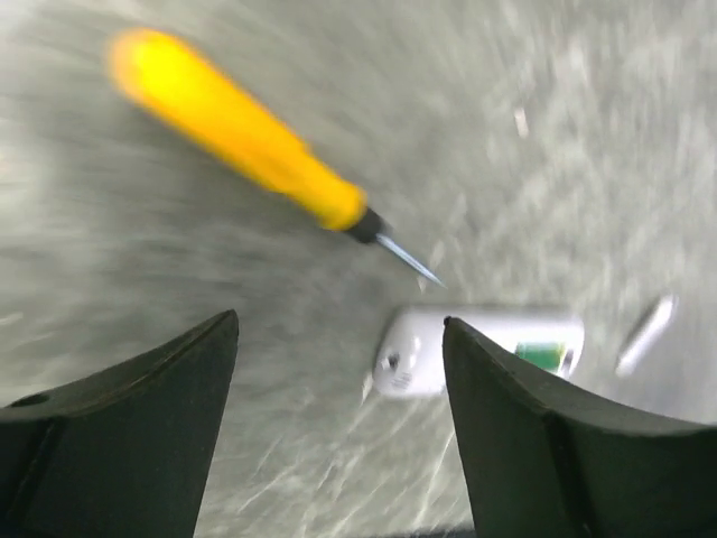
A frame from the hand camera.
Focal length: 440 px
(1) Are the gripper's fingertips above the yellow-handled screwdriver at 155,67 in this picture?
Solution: No.
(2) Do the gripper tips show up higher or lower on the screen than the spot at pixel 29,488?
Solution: In the photo, the gripper tips appear higher than the spot at pixel 29,488.
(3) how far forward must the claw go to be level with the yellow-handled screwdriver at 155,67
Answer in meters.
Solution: Roughly 0.031 m ahead of the tips.
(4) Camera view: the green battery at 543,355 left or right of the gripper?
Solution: Right!
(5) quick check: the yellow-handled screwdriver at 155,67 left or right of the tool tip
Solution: Looks like left.
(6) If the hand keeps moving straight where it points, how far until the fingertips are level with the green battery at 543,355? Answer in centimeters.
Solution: Roughly 4.6 cm ahead of the tips.
